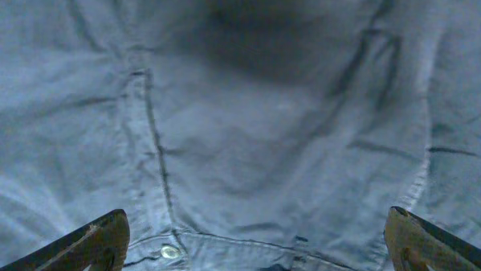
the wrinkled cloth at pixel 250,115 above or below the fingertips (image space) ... above
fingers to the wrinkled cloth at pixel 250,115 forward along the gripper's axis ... 14cm
